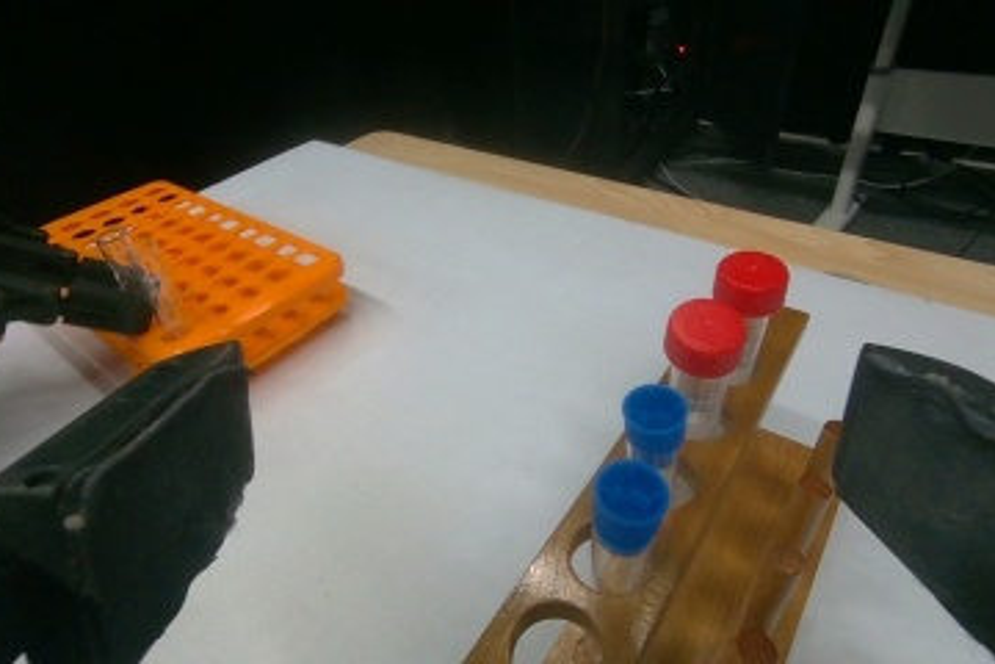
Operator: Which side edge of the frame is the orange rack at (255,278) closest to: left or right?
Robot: left
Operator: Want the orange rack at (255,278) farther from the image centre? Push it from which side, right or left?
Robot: right
